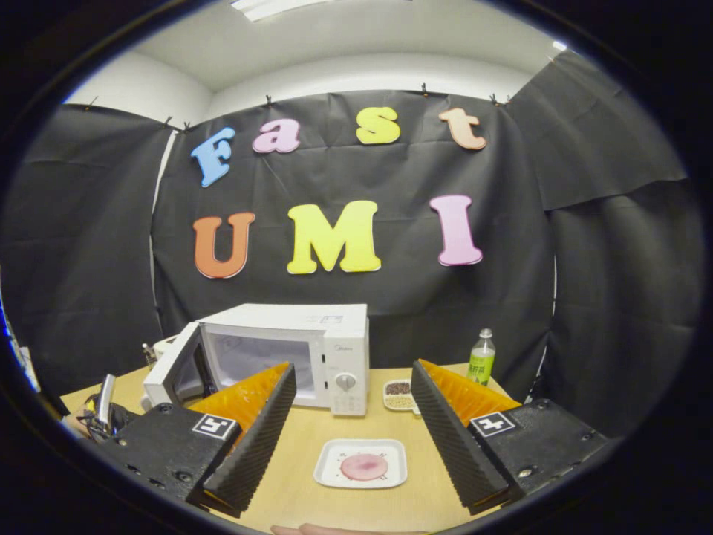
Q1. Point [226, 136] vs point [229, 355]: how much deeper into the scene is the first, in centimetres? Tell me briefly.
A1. Looks like 31.1 cm.

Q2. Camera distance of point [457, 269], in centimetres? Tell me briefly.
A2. Around 82.0 cm.

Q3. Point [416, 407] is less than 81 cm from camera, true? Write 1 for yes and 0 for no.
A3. 1

